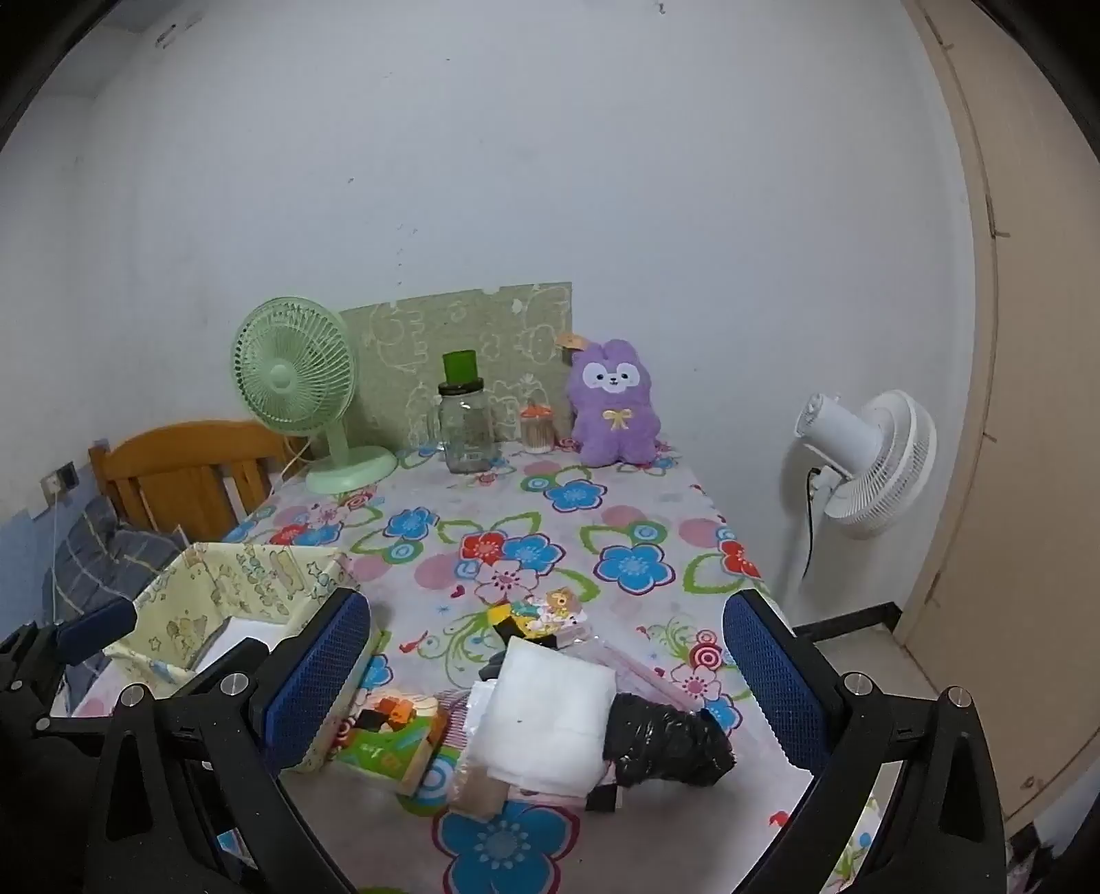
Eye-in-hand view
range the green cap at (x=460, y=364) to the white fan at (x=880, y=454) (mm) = 720
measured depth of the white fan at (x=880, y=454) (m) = 0.566
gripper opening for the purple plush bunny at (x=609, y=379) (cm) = 12.0
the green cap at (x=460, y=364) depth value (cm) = 61.3
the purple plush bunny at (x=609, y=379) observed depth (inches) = 25.7
